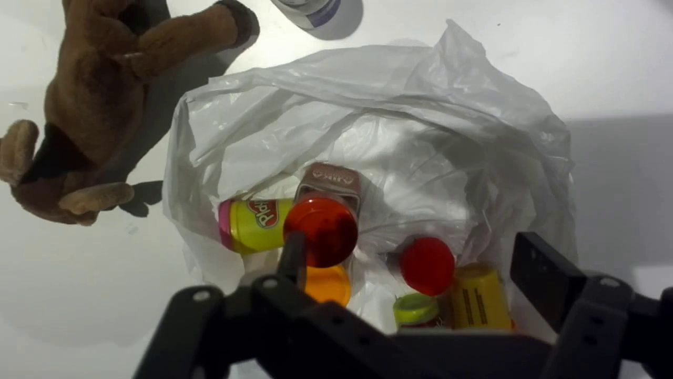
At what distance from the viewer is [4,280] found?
1.208 ft

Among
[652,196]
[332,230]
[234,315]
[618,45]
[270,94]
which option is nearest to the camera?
[234,315]

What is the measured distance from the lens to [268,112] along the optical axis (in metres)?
0.263

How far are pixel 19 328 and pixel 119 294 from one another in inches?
4.60

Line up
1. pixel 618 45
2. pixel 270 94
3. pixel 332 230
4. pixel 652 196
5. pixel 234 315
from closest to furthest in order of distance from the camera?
pixel 234 315 < pixel 332 230 < pixel 270 94 < pixel 618 45 < pixel 652 196

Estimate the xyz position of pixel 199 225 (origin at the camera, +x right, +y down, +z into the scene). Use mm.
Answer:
(-97, 24, 270)

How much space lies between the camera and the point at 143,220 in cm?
34.2

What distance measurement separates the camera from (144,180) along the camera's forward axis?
331mm

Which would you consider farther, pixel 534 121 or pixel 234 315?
pixel 534 121

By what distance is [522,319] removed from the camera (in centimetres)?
31.4

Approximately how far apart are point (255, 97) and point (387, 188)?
0.425ft

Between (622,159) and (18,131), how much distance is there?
16.88 inches

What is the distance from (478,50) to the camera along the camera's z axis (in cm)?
28.2

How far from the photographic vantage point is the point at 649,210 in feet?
1.042

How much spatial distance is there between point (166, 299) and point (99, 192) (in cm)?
14.9

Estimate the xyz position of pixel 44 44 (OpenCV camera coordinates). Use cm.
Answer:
(-23.2, -11.7, 30.6)

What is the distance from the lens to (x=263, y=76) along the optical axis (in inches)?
9.57

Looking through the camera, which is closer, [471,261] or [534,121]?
[534,121]

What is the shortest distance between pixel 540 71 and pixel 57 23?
0.375 meters

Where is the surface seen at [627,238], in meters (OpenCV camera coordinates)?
(0.244, 0.040, 0.325)

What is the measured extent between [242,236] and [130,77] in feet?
0.428

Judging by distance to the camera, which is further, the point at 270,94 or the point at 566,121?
the point at 566,121

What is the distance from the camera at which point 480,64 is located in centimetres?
25.0
